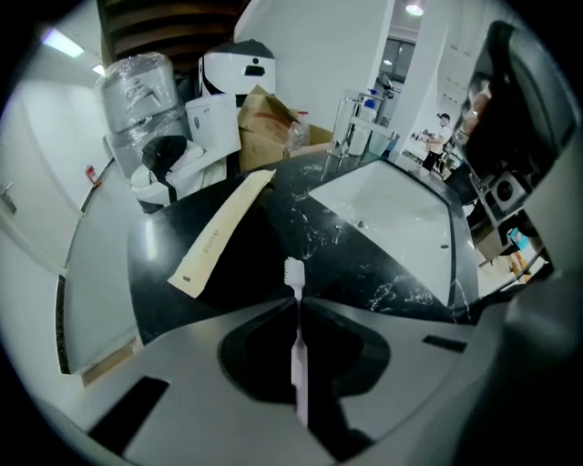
quick check: the black marble counter at (274,256) or the spot at pixel (299,182) closer to cam? Answer in a sentence.

The black marble counter at (274,256) is the nearer one.

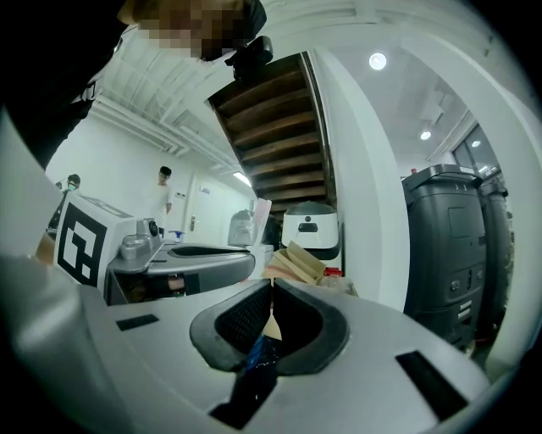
quick check: the spot at pixel (301,215) or the spot at pixel (378,146) closer to cam? Answer in a sentence.

The spot at pixel (378,146) is the nearer one.

